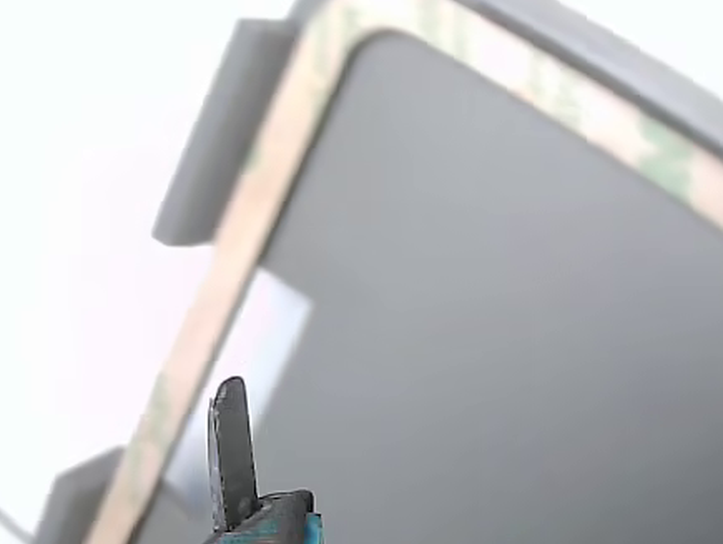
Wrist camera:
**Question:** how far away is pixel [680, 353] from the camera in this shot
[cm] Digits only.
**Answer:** 23.6

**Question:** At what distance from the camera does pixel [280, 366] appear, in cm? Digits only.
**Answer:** 27.6

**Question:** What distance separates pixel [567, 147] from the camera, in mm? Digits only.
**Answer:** 234

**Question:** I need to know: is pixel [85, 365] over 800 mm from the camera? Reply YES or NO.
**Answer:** NO

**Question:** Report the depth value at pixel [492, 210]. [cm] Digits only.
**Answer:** 24.5

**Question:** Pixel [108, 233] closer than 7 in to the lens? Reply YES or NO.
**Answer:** NO

